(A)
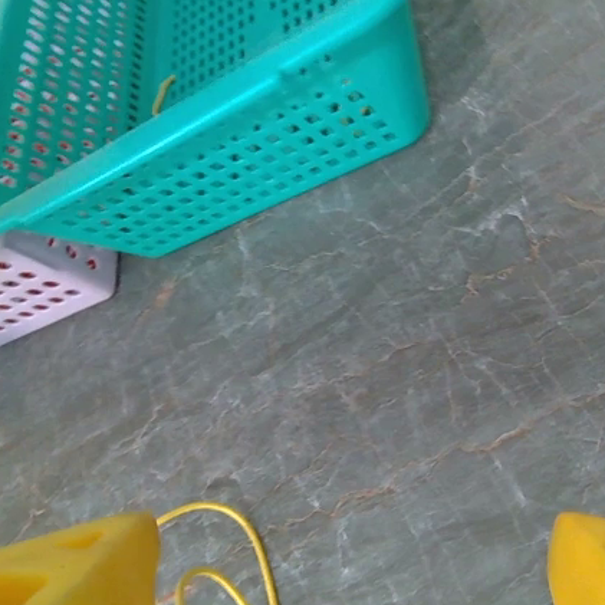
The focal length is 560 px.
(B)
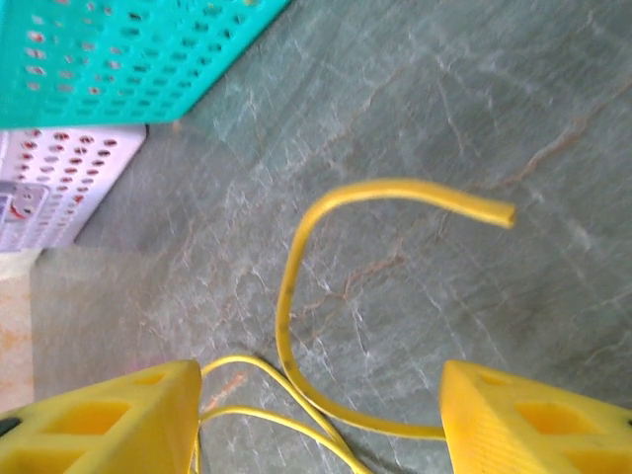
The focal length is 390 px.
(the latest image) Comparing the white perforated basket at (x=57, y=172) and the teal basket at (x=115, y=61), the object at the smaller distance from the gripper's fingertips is the teal basket.
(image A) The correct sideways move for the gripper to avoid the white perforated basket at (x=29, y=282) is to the right.
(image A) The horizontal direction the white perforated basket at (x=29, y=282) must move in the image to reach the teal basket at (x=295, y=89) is right.
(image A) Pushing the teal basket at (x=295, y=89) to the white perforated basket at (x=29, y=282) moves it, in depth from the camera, farther
